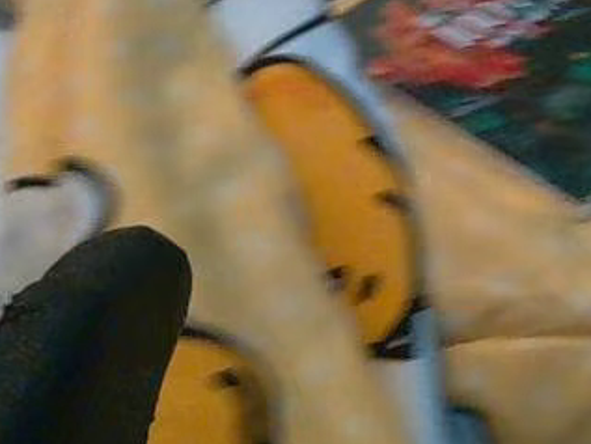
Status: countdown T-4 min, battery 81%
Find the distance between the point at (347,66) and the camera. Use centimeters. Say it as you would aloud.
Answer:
thirty-five centimetres
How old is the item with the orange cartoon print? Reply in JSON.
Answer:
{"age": null, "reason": "can't tell from the photo"}
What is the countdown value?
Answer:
T-4 min
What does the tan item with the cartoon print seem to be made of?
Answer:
It seems to be made of a soft, creased fabric.
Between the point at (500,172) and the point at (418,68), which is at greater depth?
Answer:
the point at (418,68)
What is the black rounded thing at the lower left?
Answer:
Probably a gripper finger
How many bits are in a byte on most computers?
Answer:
Eight bits
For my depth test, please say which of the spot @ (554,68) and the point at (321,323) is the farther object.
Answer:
the spot @ (554,68)
